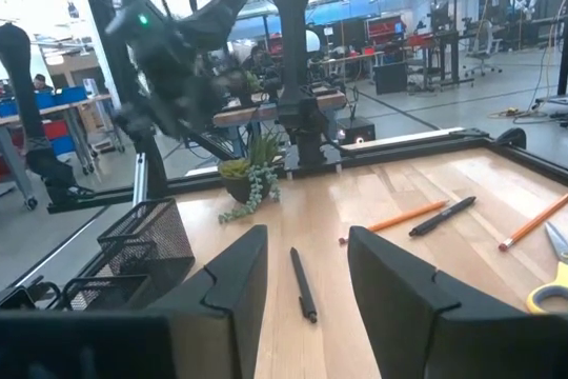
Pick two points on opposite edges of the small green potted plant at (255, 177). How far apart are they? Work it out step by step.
True span ≈ 9.9 cm
Edges: (222, 178), (276, 177)
Span in the image = √((276 - 222)² + (178 - 177)²) = 54 px
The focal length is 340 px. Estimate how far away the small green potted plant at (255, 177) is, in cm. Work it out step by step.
Distance from the camera = focal length × true span / span in the image = 340 × 9.9 / 54 = 62.3 cm
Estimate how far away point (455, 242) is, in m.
0.418
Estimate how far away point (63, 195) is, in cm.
80.8
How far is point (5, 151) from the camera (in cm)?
344.8
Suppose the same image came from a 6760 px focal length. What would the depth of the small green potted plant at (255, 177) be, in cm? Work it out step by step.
Distance from the camera = focal length × true span / span in the image = 6760 × 9.9 / 54 = 1239.3 cm
